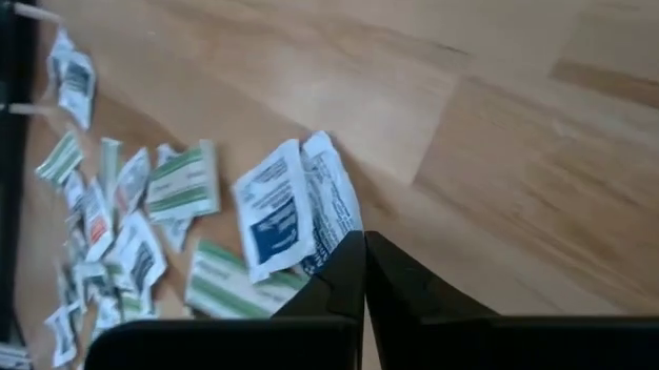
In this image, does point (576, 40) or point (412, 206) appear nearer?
point (576, 40)

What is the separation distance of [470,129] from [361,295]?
63 millimetres

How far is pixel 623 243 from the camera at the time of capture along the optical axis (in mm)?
80

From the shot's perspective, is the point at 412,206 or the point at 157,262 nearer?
the point at 412,206

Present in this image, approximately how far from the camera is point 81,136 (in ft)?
0.978

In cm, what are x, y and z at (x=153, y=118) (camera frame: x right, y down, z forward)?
(-11.3, -4.3, 21.9)

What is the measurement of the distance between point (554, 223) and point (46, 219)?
1.540 feet

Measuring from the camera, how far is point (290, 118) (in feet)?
0.477

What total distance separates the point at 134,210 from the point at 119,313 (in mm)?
83

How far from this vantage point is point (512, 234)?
0.312 ft

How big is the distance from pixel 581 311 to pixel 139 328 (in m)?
0.100

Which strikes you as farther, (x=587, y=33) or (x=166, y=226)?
(x=166, y=226)

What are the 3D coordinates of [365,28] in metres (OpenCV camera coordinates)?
(0.013, -0.056, 0.121)

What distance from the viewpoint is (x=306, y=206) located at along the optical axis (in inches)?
5.40

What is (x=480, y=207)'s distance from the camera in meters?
0.100

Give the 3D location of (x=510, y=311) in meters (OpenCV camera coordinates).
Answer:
(0.052, 0.036, 0.096)

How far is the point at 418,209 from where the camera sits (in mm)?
112

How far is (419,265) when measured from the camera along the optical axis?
0.257 feet

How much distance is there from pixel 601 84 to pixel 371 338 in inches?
4.16

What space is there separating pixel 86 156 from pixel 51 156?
70 millimetres

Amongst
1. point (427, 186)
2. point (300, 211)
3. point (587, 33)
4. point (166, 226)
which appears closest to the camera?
point (587, 33)

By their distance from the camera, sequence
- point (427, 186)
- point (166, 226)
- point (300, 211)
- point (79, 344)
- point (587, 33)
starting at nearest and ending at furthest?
point (587, 33) < point (427, 186) < point (300, 211) < point (166, 226) < point (79, 344)

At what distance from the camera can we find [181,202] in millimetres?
195
